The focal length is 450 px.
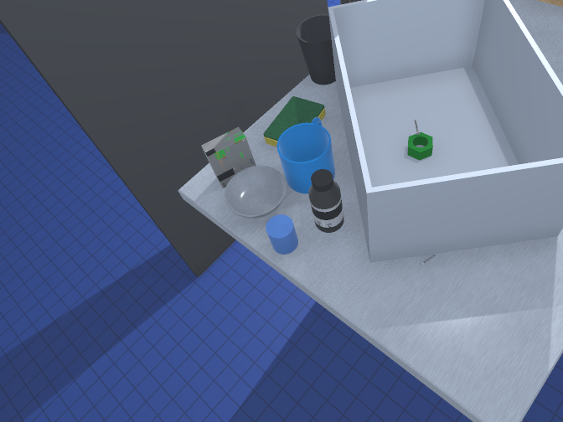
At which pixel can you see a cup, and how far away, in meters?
(317, 52), 0.804 meters

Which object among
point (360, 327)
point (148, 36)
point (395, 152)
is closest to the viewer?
point (360, 327)

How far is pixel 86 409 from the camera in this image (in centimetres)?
138.9

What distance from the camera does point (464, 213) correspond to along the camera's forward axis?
55.3cm

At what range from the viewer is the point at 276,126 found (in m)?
0.801

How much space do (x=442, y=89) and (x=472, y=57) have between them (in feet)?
0.270

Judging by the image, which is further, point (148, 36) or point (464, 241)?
point (148, 36)

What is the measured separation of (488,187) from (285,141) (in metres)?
0.328

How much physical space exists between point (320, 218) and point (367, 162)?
0.154 metres

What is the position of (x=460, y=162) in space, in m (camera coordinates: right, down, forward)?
(0.286, -0.078, 0.711)

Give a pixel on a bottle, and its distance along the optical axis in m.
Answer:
(326, 202), 0.623 m

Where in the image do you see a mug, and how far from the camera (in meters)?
(305, 149), 0.766 meters

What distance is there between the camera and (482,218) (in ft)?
1.852

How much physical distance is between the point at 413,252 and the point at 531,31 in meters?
0.551

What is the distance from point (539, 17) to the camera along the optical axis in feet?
2.865

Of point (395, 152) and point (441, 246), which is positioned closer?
point (441, 246)

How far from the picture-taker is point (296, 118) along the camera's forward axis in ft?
2.630

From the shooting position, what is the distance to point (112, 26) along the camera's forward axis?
914mm

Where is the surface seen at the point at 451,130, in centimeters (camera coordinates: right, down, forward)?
(28.6, -13.6, 75.1)

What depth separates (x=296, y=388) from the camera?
4.280 feet

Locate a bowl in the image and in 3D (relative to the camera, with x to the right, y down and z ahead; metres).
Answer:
[255,192], at (-0.042, -0.031, 0.752)
